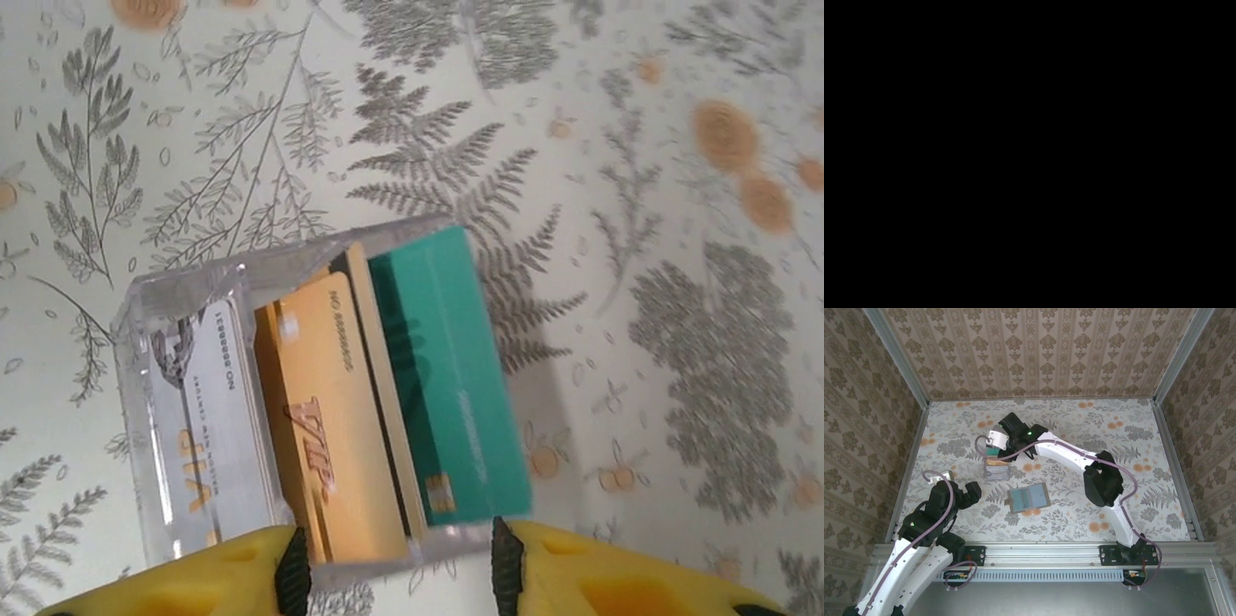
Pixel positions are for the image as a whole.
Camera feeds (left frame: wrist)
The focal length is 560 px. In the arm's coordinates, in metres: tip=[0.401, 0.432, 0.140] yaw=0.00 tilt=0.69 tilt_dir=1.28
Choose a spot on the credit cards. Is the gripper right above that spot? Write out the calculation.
Credit cards: pixel (337, 425)
Where the gripper would land: (343, 513)
Gap right in the image ~ -0.002 m
Gap up in the image ~ 0.025 m
Image right, in the arm's axes = (cos(yaw), sin(yaw)) = (cos(0.00), sin(0.00)) = (1.000, 0.000)
Image up, in the arm's axes = (-sin(yaw), cos(yaw)) = (0.000, 1.000)
Move = gap right * image right + gap up * image up = -0.002 * (1.000, 0.000) + 0.025 * (0.000, 1.000) = (-0.002, 0.025) m
New position = tip + move = (0.401, 0.432) + (-0.002, 0.025) = (0.399, 0.457) m
Distance to move = sqrt((-0.002)**2 + 0.025**2) = 0.025 m
Lined up (within 0.02 m)? 0.025 >= 0.02, so no
